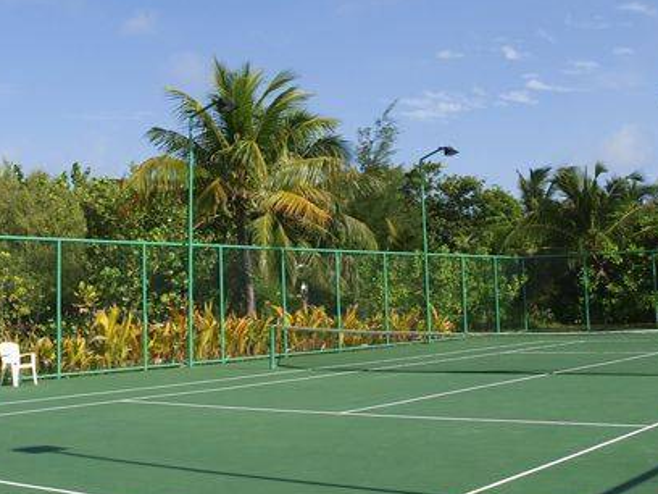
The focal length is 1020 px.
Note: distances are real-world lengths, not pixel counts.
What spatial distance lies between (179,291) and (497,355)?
6.84 meters

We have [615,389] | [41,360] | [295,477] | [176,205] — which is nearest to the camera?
[295,477]

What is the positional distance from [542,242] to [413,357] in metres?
15.3

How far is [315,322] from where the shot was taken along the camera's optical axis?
2501 cm

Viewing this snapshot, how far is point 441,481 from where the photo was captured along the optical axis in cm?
779

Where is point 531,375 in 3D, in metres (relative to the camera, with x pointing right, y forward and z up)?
(3.28, 16.72, -2.06)

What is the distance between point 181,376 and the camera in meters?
18.4

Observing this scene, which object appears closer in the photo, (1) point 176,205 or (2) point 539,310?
(1) point 176,205

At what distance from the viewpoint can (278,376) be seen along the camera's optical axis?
1819 centimetres

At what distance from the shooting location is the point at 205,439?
10300 millimetres

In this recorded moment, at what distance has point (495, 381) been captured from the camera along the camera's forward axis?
51.6 feet

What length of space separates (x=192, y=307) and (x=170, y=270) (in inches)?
38.4

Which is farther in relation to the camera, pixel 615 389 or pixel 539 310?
pixel 539 310

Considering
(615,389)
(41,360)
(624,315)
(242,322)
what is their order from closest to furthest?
(615,389) → (41,360) → (242,322) → (624,315)

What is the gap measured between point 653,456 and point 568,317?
27.1 meters

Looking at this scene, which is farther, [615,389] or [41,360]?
[41,360]

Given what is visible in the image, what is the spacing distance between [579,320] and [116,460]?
27.7 meters

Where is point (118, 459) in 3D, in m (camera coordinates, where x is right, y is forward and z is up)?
(-1.85, 9.20, -1.85)

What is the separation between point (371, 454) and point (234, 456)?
3.97ft

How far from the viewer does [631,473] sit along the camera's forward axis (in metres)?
7.83

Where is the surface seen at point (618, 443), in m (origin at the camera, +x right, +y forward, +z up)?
(2.60, 9.32, -1.75)

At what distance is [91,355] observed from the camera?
19.3 meters

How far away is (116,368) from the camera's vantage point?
19.6 m
